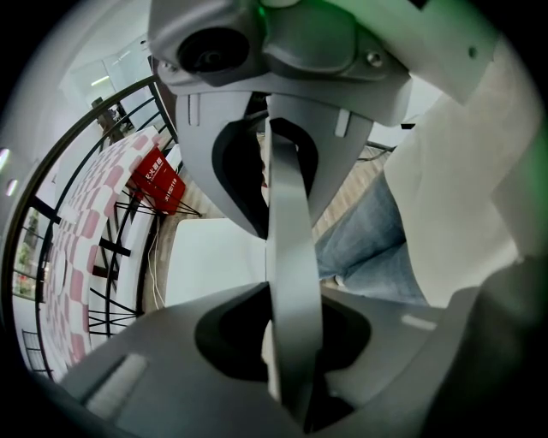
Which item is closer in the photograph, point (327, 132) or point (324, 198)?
point (327, 132)

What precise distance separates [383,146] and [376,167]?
0.665 m

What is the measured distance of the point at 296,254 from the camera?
0.197 ft

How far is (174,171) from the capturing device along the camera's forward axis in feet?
2.949

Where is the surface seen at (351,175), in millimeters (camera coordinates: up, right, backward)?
(466, 793, -1238)

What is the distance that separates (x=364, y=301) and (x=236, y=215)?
0.095 m

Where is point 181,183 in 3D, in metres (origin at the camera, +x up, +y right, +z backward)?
(0.330, -0.889, -1.009)

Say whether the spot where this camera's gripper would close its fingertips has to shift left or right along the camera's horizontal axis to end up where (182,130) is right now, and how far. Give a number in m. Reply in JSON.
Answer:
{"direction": "left", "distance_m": 0.055}

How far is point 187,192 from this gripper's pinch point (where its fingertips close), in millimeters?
1322

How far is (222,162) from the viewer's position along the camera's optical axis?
0.205ft

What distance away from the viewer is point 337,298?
0.218 ft

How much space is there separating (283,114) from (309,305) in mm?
80

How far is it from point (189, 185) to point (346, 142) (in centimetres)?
142.0

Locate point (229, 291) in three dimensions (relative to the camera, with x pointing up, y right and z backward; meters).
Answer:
(-0.050, -0.034, -0.080)

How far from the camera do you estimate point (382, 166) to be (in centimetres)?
138.4

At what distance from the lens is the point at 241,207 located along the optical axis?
82 millimetres

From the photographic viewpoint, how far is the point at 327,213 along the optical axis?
1017mm

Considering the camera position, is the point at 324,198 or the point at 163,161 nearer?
the point at 324,198

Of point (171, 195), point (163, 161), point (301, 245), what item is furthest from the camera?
point (171, 195)

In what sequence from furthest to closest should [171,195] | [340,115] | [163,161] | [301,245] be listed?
[171,195] > [163,161] > [301,245] > [340,115]

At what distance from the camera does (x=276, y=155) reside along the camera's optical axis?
0.084 meters

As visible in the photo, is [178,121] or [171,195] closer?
[178,121]

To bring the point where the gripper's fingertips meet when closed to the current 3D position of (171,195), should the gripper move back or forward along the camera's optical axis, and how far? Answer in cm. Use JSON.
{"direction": "forward", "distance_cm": 79.4}

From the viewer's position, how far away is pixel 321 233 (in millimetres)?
942

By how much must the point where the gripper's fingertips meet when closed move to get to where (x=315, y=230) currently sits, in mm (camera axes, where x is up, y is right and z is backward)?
(-33, 279, -840)

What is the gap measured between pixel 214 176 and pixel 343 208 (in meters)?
1.159

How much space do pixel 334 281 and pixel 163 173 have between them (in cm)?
151.7
